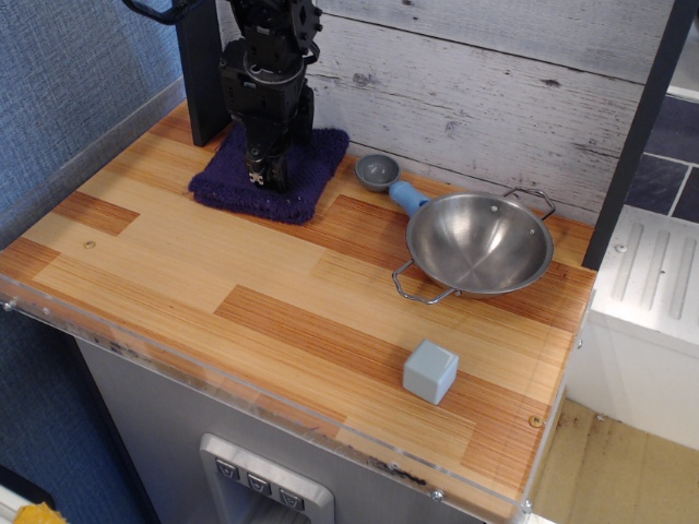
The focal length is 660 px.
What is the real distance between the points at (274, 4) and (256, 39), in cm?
5.2
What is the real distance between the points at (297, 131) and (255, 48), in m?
0.114
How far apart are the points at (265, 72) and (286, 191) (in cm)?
9.7
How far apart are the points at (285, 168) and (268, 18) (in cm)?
10.7
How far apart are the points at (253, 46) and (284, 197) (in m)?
0.120
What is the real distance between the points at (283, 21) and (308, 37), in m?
0.021
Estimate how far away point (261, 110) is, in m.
0.469
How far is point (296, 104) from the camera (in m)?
0.478
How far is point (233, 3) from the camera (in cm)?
40.7
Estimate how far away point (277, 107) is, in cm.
46.2
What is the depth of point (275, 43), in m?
0.420
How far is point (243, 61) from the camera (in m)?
0.448
